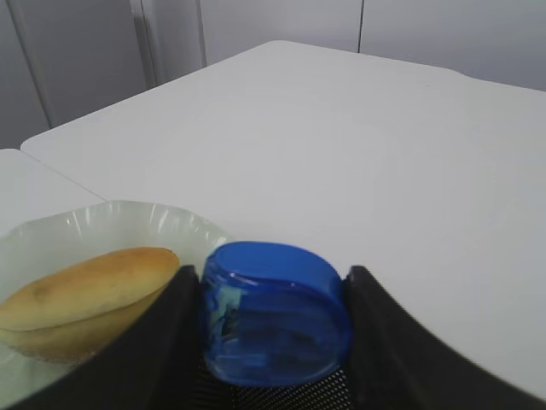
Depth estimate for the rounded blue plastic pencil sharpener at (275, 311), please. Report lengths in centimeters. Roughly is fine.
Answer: 10 cm
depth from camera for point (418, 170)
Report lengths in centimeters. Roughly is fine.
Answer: 49 cm
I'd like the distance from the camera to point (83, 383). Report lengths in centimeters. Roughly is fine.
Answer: 7 cm
